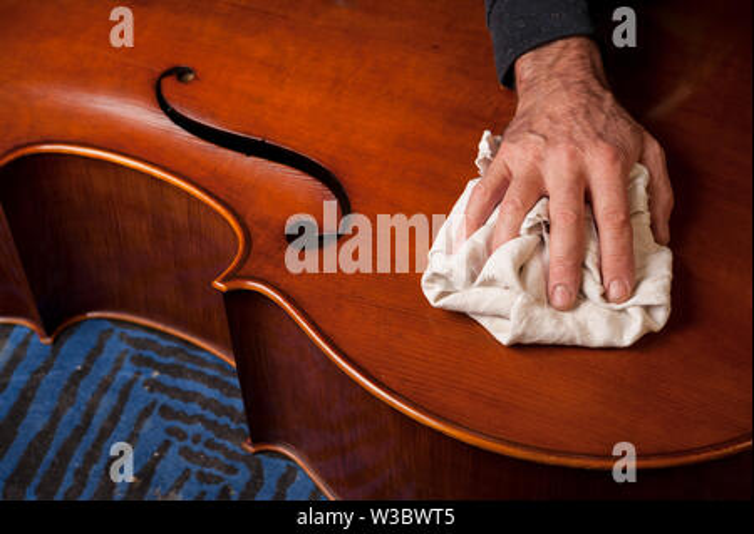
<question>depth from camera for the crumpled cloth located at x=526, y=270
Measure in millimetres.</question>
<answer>Close to 888 mm.</answer>
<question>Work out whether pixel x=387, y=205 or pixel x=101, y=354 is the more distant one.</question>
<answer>It's pixel x=101, y=354.</answer>
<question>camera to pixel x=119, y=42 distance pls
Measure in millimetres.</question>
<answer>It's about 1160 mm away.</answer>
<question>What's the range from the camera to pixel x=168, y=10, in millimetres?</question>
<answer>About 1192 mm from the camera.</answer>
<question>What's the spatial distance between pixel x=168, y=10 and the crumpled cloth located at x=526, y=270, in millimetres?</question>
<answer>Around 533 mm, point to point.</answer>
